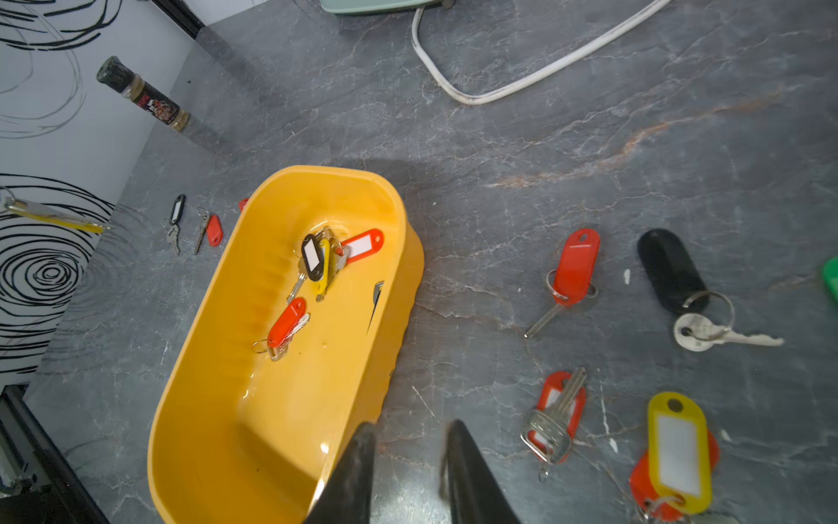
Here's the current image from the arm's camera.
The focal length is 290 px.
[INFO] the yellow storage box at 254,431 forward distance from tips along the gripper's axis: 4.1 inches
